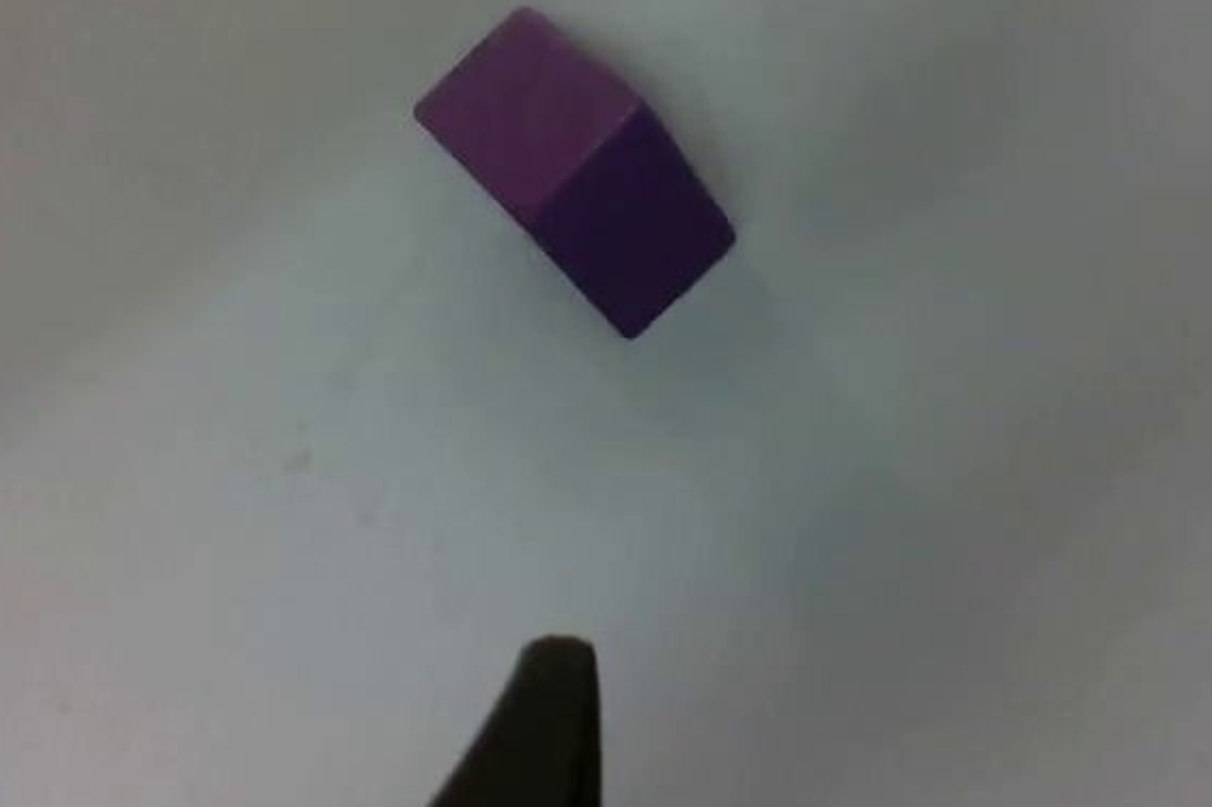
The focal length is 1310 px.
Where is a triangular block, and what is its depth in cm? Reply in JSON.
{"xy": [575, 173], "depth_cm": 20.5}
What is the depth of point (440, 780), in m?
0.24
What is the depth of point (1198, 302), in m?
0.25
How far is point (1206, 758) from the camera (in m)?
0.26
